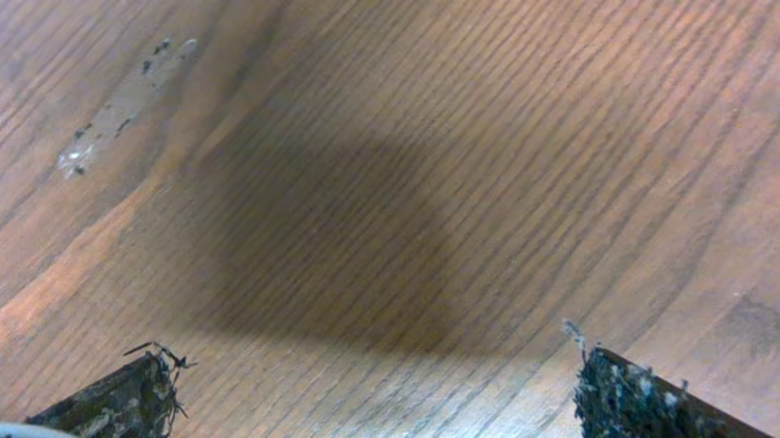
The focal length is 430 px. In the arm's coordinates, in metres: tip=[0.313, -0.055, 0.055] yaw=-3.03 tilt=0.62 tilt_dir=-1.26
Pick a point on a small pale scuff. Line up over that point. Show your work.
Small pale scuff: pixel (139, 88)
Going straight down, the gripper lands at: (391, 364)
Error right in the image ≈ -0.112 m
Error up in the image ≈ 0.116 m
Image right, in the arm's axes = (cos(yaw), sin(yaw)) = (cos(-3.03), sin(-3.03)) = (-0.994, -0.111)
Image up, in the arm's axes = (-sin(yaw), cos(yaw)) = (0.111, -0.994)
Move = error right × image right + error up × image up = -0.112 × (-0.994, -0.111) + 0.116 × (0.111, -0.994) = (0.124, -0.103) m
New position = tip + move = (0.313, -0.055) + (0.124, -0.103) = (0.437, -0.158) m
Length of the move = √(0.124² + (-0.103)²) = 0.161 m
Lined up already (within 0.02 m)? 0.161 ≥ 0.02, so no
